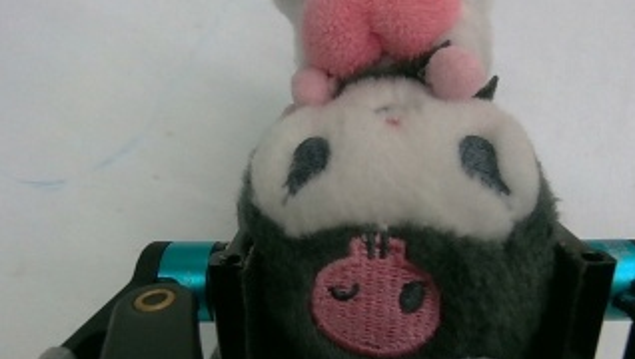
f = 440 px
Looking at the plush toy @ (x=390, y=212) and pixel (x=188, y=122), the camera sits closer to the plush toy @ (x=390, y=212).
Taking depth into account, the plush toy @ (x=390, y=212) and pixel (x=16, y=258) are 0.13 m apart.
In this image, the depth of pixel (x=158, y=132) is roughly 0.15 m.
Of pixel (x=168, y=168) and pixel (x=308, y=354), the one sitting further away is pixel (x=168, y=168).
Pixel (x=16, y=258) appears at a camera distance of 0.14 m.
